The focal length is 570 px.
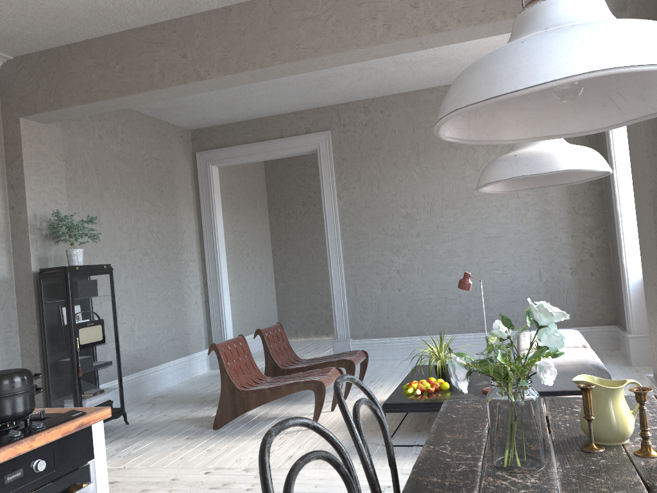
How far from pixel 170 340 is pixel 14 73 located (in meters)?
3.42

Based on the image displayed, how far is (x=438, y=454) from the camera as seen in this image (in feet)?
5.13

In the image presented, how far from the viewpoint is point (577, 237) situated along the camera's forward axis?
255 inches

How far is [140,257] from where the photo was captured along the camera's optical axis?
6557 millimetres

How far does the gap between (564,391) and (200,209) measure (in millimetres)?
5593

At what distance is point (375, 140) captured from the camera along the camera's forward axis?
7.13 m

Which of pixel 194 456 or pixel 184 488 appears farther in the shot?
pixel 194 456

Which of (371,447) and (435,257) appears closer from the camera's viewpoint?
(371,447)

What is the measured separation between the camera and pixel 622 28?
0.64 metres

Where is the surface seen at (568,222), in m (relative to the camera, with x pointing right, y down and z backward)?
(2.47, -0.28, -6.51)

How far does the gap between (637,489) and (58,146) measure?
17.8 feet

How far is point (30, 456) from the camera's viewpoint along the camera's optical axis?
5.47 feet

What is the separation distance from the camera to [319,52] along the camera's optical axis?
4.11 m

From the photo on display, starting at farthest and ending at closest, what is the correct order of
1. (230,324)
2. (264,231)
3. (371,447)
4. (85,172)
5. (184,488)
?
(264,231) → (230,324) → (85,172) → (371,447) → (184,488)

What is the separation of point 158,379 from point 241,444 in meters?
2.78

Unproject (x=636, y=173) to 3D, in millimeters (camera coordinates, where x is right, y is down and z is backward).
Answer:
(1904, -490, -3821)

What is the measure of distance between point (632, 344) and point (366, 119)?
397cm

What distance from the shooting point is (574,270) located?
649 cm

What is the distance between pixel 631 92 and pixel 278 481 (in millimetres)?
3158

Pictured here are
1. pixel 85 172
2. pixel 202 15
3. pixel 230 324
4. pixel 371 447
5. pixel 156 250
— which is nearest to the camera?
pixel 371 447

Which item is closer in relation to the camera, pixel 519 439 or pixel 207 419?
pixel 519 439

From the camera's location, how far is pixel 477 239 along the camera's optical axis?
679cm

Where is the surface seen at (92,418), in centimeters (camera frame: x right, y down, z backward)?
(-87, 57, -189)
